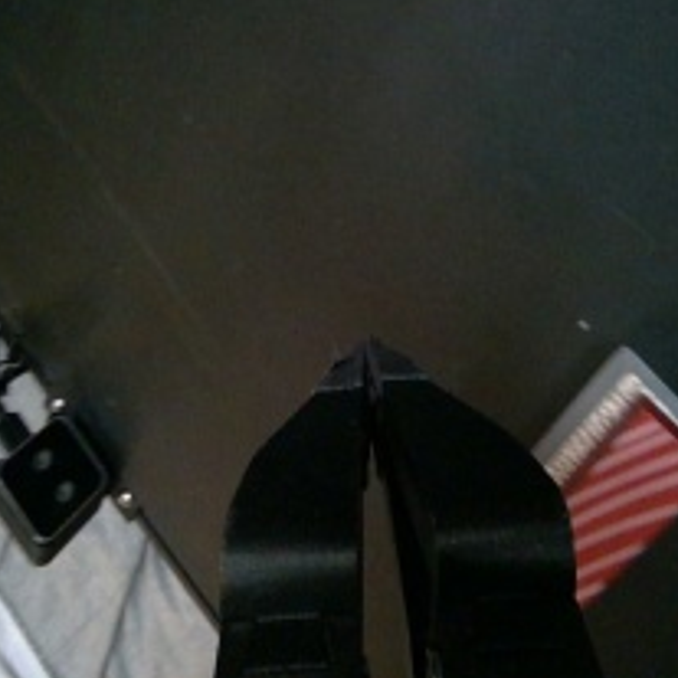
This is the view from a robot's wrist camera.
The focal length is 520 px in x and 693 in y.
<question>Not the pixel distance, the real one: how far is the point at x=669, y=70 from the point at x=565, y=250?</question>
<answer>Approx. 2.2 inches.</answer>
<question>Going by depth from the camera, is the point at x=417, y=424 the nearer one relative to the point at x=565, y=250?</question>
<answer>Yep.</answer>
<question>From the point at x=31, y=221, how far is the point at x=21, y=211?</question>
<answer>Approx. 0.4 inches.</answer>
